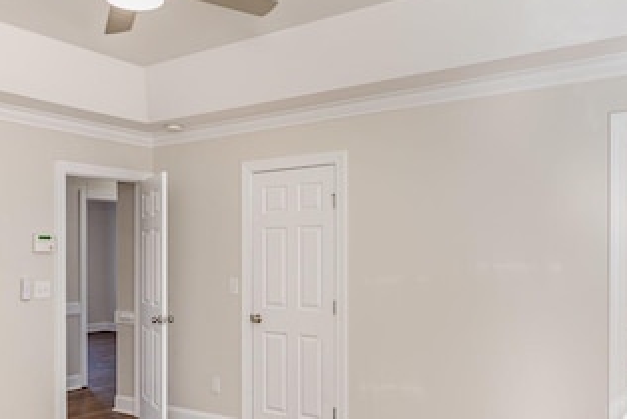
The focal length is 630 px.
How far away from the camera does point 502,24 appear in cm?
341

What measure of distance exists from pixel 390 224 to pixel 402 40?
3.75 ft

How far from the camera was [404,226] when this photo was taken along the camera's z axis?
13.5 ft

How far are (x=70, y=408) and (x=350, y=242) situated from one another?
10.6 ft

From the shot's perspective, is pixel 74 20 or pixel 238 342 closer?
pixel 74 20

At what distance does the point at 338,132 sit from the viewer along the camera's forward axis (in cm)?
443

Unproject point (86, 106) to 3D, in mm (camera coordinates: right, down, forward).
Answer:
(-1608, -717, 4481)

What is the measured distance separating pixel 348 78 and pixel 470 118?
773 mm

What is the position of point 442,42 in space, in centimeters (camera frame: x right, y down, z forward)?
(70, -90, 359)

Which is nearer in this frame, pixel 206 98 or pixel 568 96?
pixel 568 96

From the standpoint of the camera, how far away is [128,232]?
18.3ft

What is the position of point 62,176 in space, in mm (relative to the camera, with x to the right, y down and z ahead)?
(-1874, -238, 4669)

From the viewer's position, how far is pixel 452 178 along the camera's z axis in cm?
395

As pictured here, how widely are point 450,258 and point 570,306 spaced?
0.74 meters

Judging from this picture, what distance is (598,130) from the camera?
3509 millimetres

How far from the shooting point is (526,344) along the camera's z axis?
364 cm

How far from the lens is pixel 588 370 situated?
344 cm

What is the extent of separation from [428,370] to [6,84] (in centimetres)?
322

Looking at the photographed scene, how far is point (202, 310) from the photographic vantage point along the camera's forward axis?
5.03 metres

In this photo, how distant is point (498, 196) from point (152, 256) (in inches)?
104

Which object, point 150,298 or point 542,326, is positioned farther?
point 150,298
